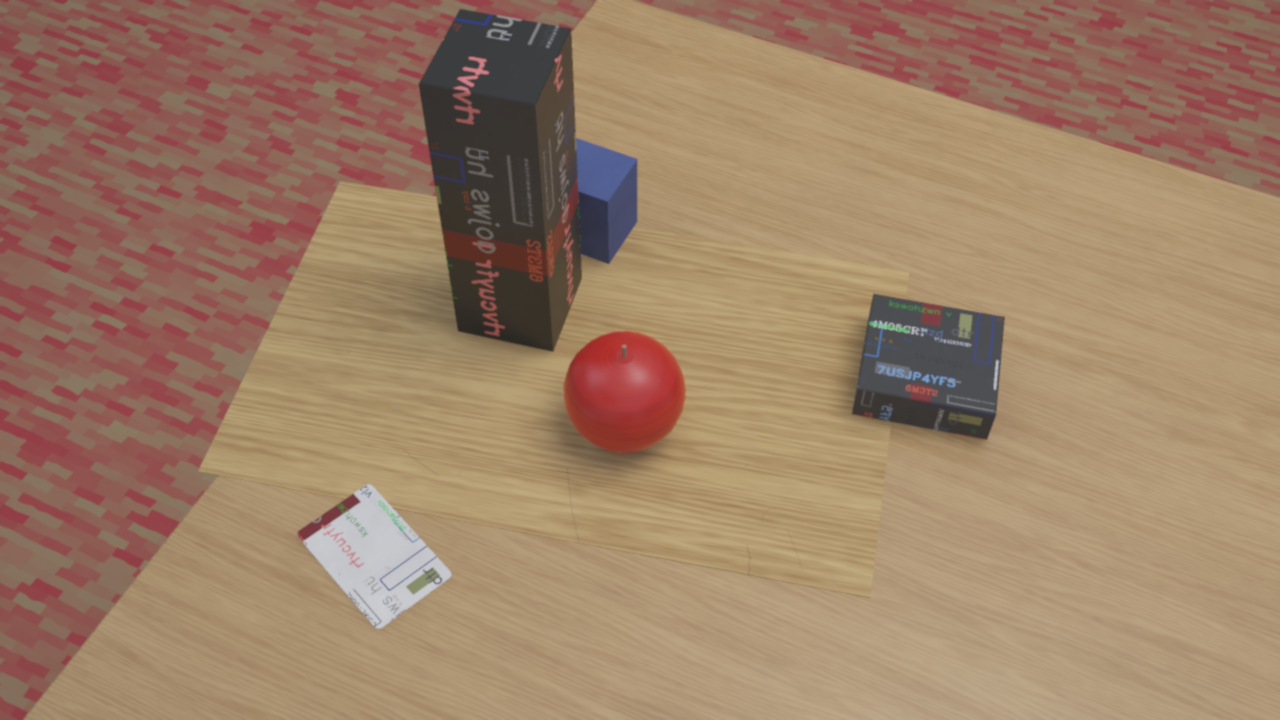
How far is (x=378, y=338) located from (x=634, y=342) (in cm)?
19.3

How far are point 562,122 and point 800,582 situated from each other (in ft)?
0.999

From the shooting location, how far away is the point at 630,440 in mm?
817

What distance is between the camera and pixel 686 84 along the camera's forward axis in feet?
3.510

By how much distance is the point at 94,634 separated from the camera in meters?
0.777

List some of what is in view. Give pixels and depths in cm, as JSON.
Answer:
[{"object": "box", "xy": [506, 174], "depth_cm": 78.1}]

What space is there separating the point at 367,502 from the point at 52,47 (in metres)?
1.986

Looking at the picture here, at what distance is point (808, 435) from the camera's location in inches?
33.99

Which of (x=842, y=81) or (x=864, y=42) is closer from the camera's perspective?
(x=842, y=81)

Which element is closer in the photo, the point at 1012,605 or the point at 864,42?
the point at 1012,605

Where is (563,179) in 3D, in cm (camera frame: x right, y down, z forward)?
(-4.7, -11.0, 83.0)

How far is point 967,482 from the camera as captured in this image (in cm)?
84.3

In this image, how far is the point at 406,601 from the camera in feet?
2.588

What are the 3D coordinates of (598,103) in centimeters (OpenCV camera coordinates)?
(-3.2, -19.9, 105.6)

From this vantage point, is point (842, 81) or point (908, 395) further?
point (842, 81)

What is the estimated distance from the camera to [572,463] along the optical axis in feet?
2.786

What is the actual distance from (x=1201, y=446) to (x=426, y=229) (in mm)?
541

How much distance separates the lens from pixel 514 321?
88.8cm
